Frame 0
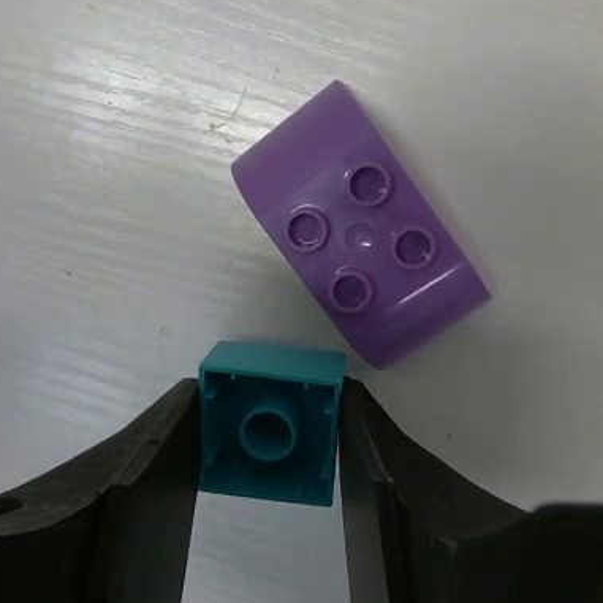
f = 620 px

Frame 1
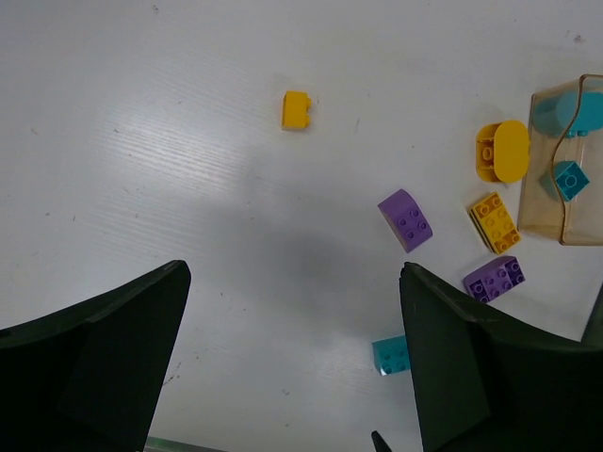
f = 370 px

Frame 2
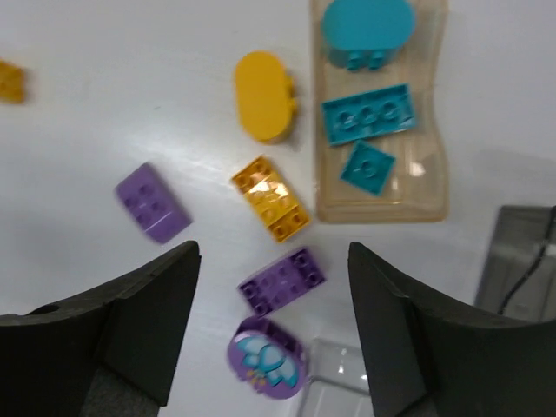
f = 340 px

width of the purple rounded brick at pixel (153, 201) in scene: 35 millimeters
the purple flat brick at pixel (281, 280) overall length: 61 millimeters
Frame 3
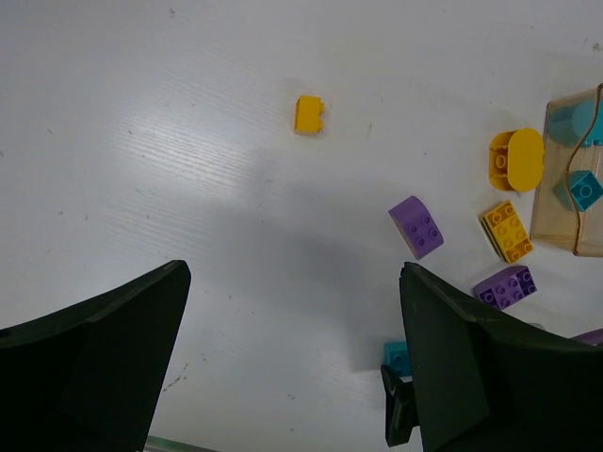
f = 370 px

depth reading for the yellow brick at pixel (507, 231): 386 millimeters
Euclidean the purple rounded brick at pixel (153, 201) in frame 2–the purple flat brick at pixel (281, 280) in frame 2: 116 millimeters
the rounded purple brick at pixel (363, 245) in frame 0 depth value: 131 millimeters
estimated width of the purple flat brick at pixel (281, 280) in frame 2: 31 millimeters
